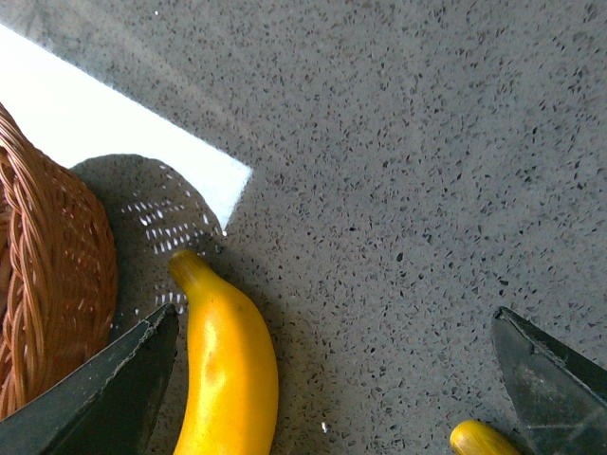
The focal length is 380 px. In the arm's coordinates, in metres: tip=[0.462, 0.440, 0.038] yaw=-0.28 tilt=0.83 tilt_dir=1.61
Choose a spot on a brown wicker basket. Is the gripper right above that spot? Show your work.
Brown wicker basket: at (58, 251)
Going straight down, the gripper lands at: (375, 321)
Error right in the image: about -0.127 m
Error up in the image: about 0.028 m
Image right, in the arm's axes = (cos(yaw), sin(yaw)) = (cos(-0.28), sin(-0.28)) = (0.961, -0.276)
Image up, in the arm's axes = (-sin(yaw), cos(yaw)) = (0.276, 0.961)
Move = error right * image right + error up * image up = -0.127 * (0.961, -0.276) + 0.028 * (0.276, 0.961) = (-0.114, 0.062) m
New position = tip + move = (0.462, 0.440) + (-0.114, 0.062) = (0.348, 0.502) m
Length of the move = sqrt((-0.114)^2 + 0.062^2) = 0.130 m
Lined up (within 0.02 m)? 0.130 >= 0.02, so no
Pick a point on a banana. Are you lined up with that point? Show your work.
Banana: at (232, 388)
Going straight down, the gripper lands at: (375, 321)
Error right in the image: about -0.054 m
Error up in the image: about -0.027 m
Image right, in the arm's axes = (cos(yaw), sin(yaw)) = (cos(-0.28), sin(-0.28)) = (0.961, -0.276)
Image up, in the arm's axes = (-sin(yaw), cos(yaw)) = (0.276, 0.961)
Move = error right * image right + error up * image up = -0.054 * (0.961, -0.276) + (-0.027) * (0.276, 0.961) = (-0.059, -0.011) m
New position = tip + move = (0.462, 0.440) + (-0.059, -0.011) = (0.403, 0.429) m
Length of the move = sqrt((-0.059)^2 + (-0.011)^2) = 0.060 m
Lined up (within 0.02 m)? 0.060 >= 0.02, so no
